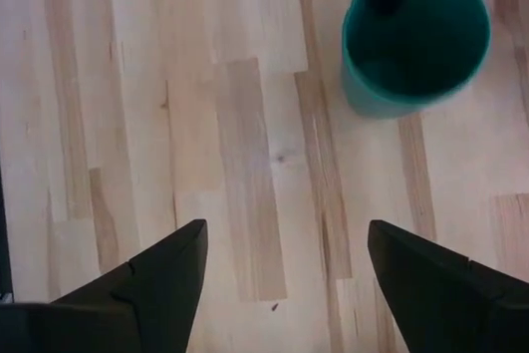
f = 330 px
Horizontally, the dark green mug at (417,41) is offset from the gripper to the right.
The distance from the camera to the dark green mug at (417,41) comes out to 24.0 centimetres.
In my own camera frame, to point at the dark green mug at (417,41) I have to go up.
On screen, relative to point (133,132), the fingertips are lower.
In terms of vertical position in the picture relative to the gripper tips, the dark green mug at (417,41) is further up.
